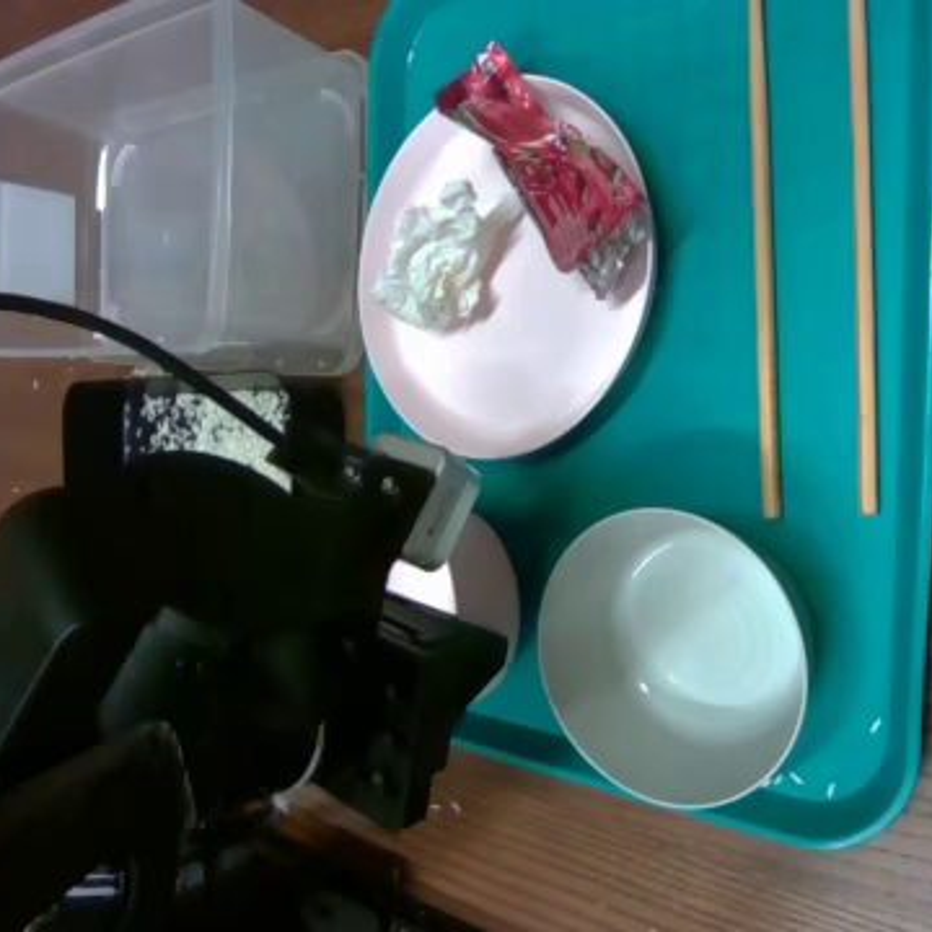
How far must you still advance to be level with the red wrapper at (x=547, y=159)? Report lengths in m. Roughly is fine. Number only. 0.32
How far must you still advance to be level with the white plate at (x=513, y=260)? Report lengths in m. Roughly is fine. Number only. 0.36
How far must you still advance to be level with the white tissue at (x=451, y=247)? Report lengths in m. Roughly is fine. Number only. 0.37
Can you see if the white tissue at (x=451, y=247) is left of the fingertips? yes
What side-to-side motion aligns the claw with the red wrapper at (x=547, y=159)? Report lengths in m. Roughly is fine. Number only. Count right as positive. -0.02
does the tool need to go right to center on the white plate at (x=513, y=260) no
